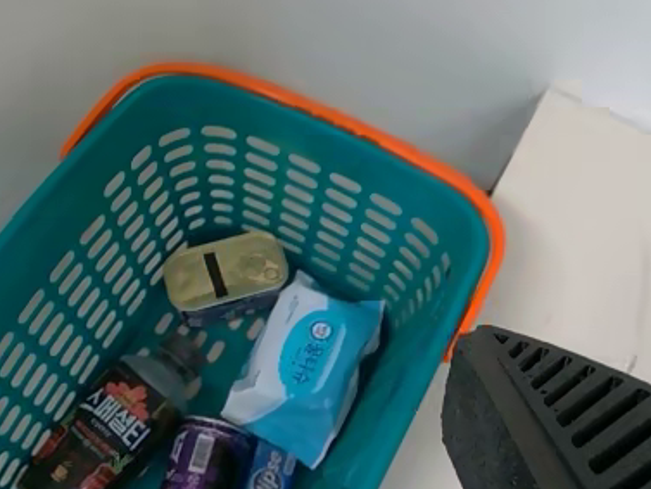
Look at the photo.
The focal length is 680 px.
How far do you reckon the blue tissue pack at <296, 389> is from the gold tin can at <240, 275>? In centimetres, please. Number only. 10.8
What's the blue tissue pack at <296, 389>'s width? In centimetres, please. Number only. 8.6
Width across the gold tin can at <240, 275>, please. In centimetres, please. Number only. 6.5
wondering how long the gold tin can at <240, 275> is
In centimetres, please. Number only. 10.1
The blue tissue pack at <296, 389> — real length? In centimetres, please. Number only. 12.7
